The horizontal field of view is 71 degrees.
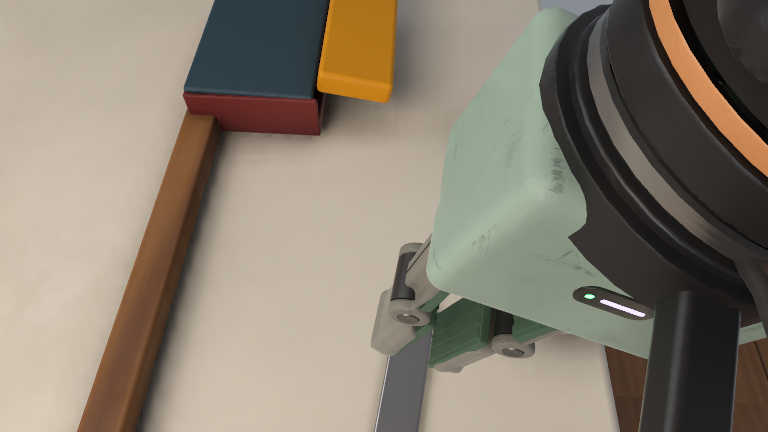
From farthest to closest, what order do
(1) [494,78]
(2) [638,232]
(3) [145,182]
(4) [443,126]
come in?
(4) [443,126]
(3) [145,182]
(1) [494,78]
(2) [638,232]

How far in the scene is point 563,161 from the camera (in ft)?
0.30

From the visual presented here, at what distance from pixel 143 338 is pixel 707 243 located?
37.6 centimetres

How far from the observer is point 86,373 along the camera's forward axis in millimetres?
384

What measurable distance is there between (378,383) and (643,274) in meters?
0.32

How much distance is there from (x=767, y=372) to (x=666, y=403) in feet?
5.34

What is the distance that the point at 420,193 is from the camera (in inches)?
18.81

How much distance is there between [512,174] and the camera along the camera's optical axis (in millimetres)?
96

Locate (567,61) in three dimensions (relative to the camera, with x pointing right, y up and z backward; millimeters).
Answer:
(34, 29, -99)

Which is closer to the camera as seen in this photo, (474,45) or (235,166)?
(235,166)

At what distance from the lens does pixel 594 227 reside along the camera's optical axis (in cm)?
9.0

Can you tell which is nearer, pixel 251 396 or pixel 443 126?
pixel 251 396

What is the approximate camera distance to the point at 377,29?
1.657ft

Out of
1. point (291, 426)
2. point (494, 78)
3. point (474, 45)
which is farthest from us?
point (474, 45)

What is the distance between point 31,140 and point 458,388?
0.45 meters

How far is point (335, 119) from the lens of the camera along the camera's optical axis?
52.4 centimetres

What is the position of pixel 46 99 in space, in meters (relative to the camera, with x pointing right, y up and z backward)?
(-0.335, 0.116, -0.531)

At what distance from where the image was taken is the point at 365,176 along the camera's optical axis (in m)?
0.49

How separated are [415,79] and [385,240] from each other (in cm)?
19.8

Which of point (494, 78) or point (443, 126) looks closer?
point (494, 78)

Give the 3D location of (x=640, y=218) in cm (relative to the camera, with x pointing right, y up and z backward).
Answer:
(4.2, 0.0, -8.7)

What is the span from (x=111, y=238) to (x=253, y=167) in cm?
13.2

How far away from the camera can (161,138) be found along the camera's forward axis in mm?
506
